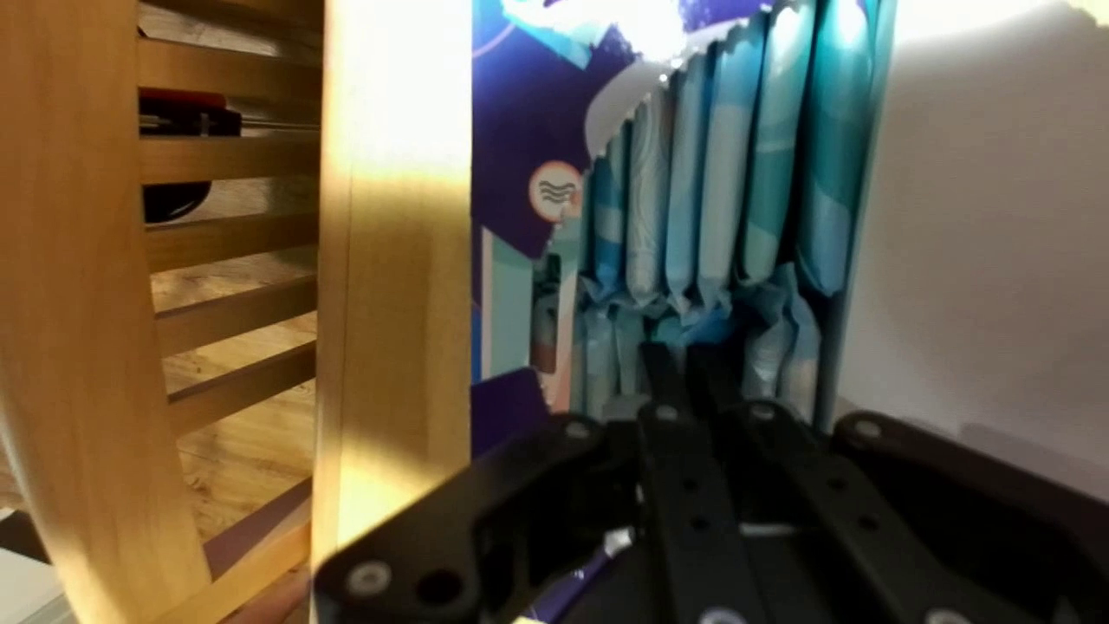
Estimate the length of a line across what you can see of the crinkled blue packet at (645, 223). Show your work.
True span ≈ 5.3 cm
Endpoints: (641, 304), (654, 91)
Span in the image = √((654 - 641)² + (304 - 91)²) = 213 px
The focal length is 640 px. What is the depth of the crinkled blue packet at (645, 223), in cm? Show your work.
Depth = focal length · true span / span in the image = 640 · 5.3 / 213 = 15.9 cm
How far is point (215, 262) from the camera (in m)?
0.346
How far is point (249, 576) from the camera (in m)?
0.379
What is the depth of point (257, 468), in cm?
152.5
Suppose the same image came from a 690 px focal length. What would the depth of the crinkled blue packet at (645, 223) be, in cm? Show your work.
Depth = focal length · true span / span in the image = 690 · 5.3 / 213 = 17.2 cm
